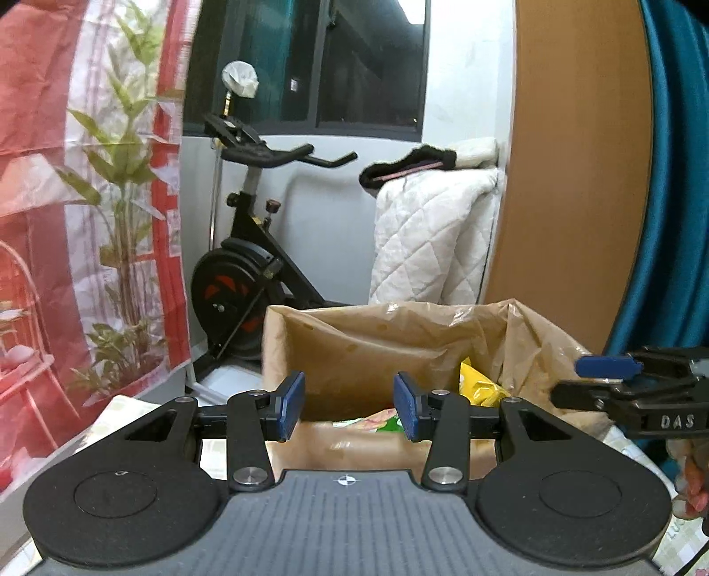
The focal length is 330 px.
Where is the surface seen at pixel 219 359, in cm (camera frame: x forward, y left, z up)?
(137.2, 56.1, -26.7)

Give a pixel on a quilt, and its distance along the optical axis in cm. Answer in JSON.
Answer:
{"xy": [434, 231], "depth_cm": 75.1}

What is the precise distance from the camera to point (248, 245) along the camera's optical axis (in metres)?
1.155

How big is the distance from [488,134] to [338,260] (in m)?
0.791

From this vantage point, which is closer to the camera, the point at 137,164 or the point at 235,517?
the point at 235,517

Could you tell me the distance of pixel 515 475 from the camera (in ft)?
0.180

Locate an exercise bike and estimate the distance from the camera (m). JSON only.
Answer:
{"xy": [248, 284], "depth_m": 1.188}

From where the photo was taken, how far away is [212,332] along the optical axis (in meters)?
1.353

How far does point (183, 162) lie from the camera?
122.1 centimetres

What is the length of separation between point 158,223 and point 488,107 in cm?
117.0

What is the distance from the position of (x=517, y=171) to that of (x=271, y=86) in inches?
53.99

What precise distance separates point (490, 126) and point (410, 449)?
1.193 m

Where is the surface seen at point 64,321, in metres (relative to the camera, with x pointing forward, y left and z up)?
(0.593, 0.698, -0.056)

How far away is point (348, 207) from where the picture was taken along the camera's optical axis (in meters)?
1.295

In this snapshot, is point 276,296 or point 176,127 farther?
point 276,296

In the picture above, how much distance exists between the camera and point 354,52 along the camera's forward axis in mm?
1177

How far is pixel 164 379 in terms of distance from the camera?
974mm

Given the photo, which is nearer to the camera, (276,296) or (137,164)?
(137,164)

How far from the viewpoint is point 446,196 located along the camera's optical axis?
29.52 inches
